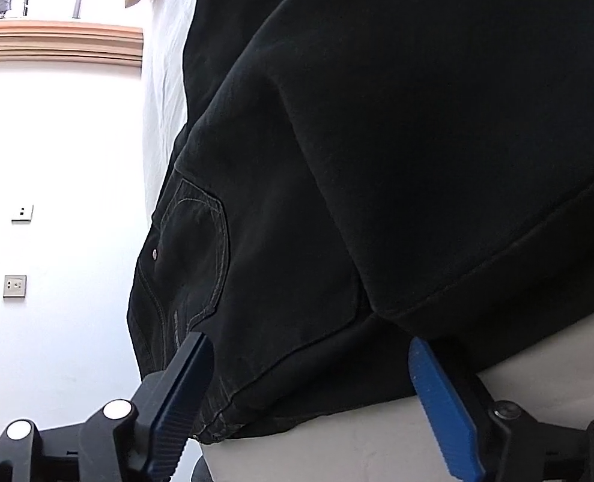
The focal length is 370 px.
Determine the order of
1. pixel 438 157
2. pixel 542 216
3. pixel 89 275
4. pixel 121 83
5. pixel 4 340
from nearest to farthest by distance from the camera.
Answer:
pixel 542 216, pixel 438 157, pixel 4 340, pixel 89 275, pixel 121 83

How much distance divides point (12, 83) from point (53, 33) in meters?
0.441

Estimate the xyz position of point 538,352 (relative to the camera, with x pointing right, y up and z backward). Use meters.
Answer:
(0.067, -0.032, -0.083)

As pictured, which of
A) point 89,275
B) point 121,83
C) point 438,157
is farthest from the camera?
point 121,83

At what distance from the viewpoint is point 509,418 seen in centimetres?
6.8

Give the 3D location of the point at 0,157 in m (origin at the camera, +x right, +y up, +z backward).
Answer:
(-1.363, 0.376, -1.249)

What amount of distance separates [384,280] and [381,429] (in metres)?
0.081

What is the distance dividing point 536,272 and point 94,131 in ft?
6.477

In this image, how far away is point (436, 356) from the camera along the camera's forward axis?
0.304 ft

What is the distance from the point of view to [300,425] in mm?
186

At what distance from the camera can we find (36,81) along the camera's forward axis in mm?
1644

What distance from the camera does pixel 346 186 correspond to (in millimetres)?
99

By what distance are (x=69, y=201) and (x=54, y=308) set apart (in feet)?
1.630

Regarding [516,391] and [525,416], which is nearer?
[525,416]

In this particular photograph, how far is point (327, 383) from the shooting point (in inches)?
5.67

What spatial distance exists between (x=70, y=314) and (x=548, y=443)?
129.5cm

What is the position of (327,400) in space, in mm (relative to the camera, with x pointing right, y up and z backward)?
(13, -68, -146)

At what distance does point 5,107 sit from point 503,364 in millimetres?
2236

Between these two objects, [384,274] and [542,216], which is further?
[384,274]

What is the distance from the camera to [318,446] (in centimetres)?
17.1

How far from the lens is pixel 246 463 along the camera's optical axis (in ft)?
0.812

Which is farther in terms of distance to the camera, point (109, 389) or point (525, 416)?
point (109, 389)

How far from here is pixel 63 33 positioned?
1.739 meters
